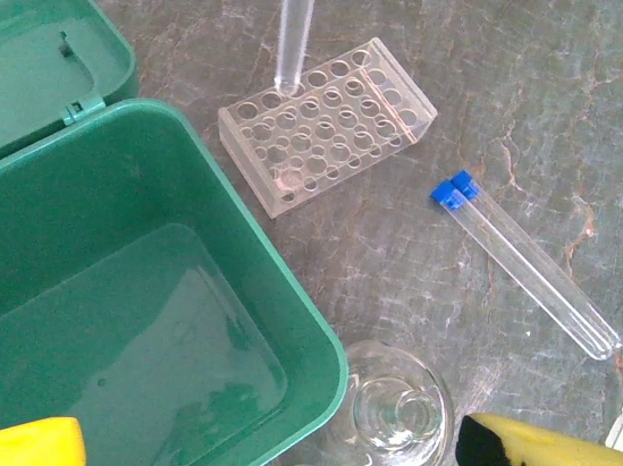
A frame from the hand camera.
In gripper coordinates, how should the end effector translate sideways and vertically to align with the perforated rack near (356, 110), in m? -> 0.06 metres right, 0.04 metres up.
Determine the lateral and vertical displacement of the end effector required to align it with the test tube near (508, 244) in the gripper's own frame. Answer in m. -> 0.17 metres right, 0.05 metres down.
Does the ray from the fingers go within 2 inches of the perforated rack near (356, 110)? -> No.
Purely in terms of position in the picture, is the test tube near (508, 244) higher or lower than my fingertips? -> Higher.
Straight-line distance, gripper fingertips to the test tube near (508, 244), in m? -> 0.28 metres.
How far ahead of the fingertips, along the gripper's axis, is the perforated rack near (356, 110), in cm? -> 26 centimetres.
